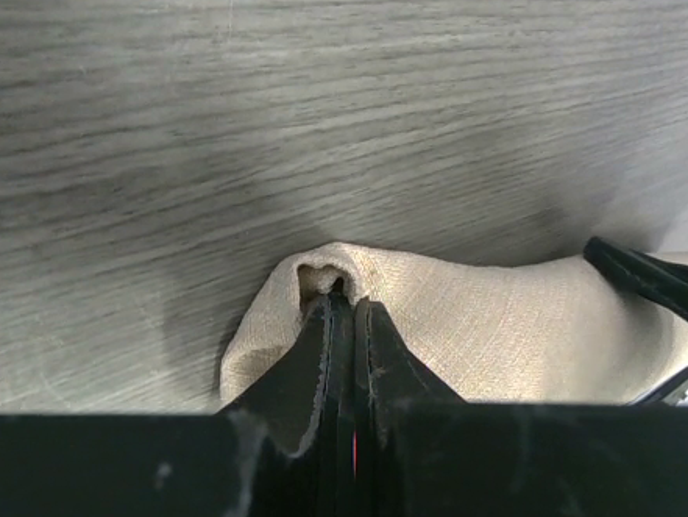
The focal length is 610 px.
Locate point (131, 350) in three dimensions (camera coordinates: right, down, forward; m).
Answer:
(-0.045, 0.019, 0.132)

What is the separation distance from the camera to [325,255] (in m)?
0.145

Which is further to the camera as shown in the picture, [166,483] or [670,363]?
[670,363]

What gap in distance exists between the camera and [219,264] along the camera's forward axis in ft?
0.434

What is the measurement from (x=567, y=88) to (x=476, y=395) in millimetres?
92

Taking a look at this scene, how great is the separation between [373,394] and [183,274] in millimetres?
59

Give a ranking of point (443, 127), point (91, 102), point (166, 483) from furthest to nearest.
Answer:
point (443, 127) > point (91, 102) > point (166, 483)

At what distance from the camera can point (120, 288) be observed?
12.0cm

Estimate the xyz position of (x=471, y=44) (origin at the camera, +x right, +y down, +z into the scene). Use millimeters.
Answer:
(30, -49, 138)

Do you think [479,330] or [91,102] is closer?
[91,102]

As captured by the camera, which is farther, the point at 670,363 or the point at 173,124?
the point at 670,363

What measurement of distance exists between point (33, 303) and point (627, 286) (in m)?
0.186

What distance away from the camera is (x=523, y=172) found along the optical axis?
18.6 centimetres

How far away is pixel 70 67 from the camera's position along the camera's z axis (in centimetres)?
9.0

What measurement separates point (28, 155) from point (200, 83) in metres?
0.029

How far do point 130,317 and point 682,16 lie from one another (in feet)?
0.619

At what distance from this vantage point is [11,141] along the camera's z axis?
0.299ft

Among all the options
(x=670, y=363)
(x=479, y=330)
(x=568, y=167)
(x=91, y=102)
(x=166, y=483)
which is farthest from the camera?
(x=670, y=363)

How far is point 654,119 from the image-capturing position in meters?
0.222

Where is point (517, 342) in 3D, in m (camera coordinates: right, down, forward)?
(0.050, 0.024, 0.177)

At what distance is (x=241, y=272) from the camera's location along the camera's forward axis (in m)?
0.138

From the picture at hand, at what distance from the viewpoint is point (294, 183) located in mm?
131
